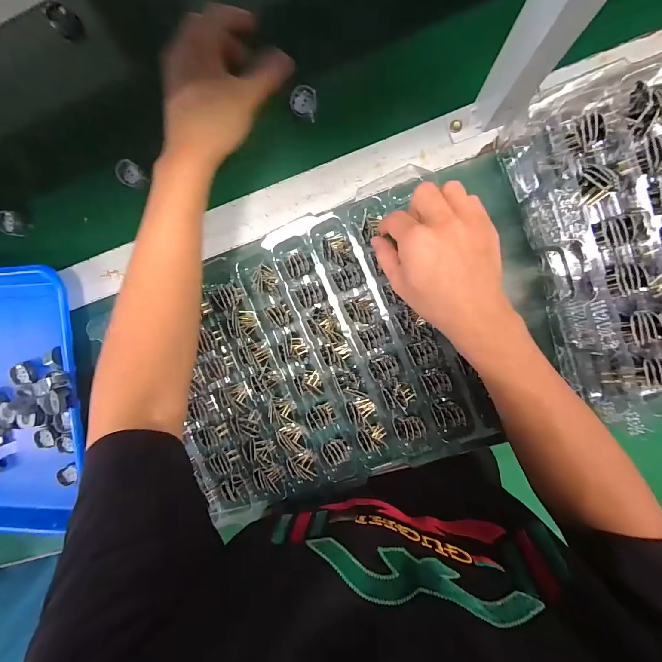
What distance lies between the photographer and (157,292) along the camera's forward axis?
0.947 ft

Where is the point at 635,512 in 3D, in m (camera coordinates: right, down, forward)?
(0.229, 0.136, 0.258)

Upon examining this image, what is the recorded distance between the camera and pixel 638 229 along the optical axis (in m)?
0.274

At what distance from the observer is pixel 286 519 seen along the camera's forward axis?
0.310 m

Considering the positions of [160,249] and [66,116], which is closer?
[160,249]

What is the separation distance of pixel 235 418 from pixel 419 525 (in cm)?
21.8

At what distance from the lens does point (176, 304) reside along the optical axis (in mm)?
301

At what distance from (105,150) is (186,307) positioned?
0.909m

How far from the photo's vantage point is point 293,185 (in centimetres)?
37.5

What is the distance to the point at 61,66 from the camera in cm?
81.0

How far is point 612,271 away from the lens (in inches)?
10.85

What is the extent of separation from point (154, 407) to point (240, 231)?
0.208 meters

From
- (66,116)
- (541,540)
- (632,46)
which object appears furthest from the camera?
(66,116)

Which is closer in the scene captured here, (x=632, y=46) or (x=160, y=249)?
(x=160, y=249)

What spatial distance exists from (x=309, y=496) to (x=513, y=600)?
0.206 metres

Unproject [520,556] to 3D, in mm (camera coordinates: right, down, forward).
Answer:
(150, 179, 272)

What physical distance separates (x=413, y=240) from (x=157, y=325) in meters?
0.219

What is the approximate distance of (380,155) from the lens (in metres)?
0.358

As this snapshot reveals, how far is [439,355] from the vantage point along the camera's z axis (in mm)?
343

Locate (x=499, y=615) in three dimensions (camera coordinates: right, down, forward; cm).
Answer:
(10.7, 18.1, 21.8)

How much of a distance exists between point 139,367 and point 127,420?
0.043m

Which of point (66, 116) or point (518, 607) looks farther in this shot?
point (66, 116)

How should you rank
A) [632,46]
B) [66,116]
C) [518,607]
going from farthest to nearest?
[66,116] > [632,46] > [518,607]
